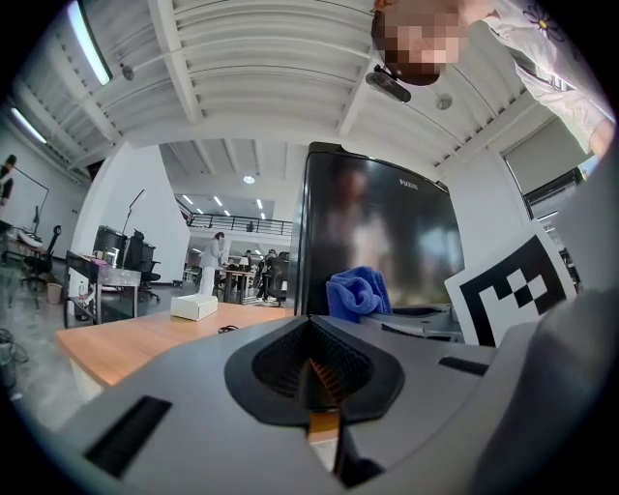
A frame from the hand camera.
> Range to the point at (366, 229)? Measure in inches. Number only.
8.8
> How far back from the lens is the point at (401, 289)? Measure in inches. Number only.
8.3
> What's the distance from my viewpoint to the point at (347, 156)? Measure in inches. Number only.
10.0
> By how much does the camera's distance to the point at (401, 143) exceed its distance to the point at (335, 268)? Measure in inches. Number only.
60.3
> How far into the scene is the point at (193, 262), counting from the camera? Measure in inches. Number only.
230.9
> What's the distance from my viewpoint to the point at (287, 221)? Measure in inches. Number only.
236.6
